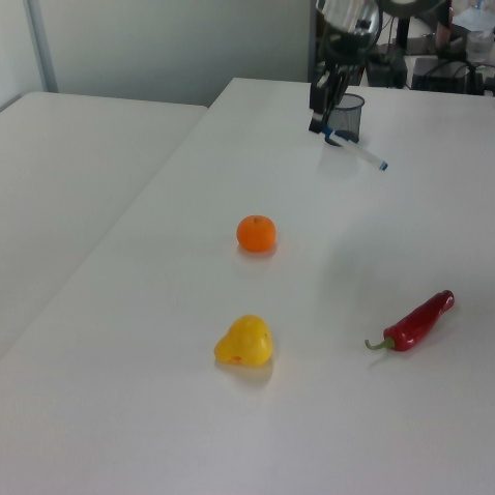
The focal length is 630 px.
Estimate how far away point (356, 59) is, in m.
1.02
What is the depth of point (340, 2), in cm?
97.8
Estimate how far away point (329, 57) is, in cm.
102.4
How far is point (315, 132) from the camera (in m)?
1.11
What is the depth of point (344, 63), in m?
1.02
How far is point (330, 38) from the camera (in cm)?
101.3
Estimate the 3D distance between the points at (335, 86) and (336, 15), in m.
0.12
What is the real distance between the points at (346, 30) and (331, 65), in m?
0.06
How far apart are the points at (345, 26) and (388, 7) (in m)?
0.12
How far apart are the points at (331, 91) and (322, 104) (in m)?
0.03
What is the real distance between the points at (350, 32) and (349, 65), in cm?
5.2
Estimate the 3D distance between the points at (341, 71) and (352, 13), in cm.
10.6
